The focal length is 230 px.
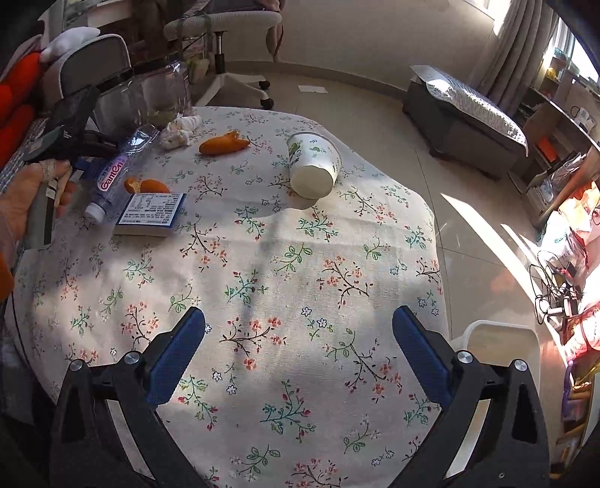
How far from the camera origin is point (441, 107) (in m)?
0.763

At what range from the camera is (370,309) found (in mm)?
213

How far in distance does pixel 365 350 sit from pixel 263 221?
0.576 feet

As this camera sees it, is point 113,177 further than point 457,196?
No

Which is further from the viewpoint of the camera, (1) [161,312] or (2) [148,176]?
(2) [148,176]

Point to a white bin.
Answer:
(499, 338)

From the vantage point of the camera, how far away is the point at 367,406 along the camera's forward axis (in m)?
0.160

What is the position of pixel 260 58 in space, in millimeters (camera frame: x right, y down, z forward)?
(-296, -1384, 1283)

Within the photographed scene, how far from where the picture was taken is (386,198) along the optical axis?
307mm

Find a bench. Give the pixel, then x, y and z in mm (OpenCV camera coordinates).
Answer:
[465,116], at (726, -563, 700)

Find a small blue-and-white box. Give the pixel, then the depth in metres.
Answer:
(150, 214), 0.232 metres

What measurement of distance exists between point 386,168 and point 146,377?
2.938 feet

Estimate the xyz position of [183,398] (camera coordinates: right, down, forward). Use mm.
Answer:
(-101, 132, 149)

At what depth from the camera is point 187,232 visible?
0.244 meters

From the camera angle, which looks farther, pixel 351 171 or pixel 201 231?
pixel 351 171

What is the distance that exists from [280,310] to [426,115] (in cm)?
121.0

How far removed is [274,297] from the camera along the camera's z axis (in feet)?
0.695

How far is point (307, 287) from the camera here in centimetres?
22.0

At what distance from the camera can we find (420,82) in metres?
0.920

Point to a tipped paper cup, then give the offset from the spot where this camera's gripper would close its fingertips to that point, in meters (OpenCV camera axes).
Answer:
[313, 165], offset (0.014, -0.126, 0.120)

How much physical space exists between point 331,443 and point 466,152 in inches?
48.04
